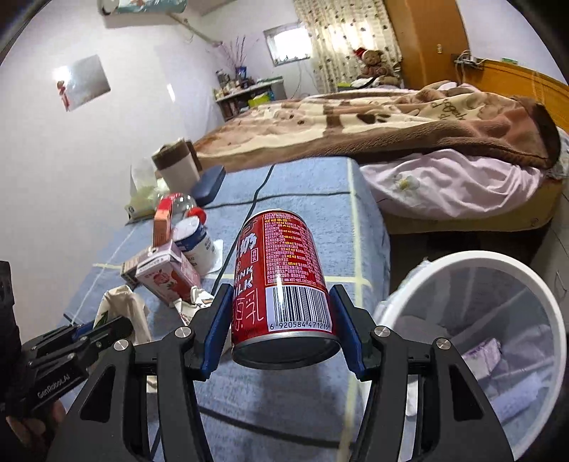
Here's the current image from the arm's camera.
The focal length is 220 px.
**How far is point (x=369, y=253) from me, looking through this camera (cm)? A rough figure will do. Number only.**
24

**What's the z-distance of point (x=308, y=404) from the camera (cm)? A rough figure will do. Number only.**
13

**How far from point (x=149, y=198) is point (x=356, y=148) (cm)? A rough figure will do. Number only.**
51

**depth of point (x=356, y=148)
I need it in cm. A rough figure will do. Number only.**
47

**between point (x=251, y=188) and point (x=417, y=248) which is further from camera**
point (x=417, y=248)

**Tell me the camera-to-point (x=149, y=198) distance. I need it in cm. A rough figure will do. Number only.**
45

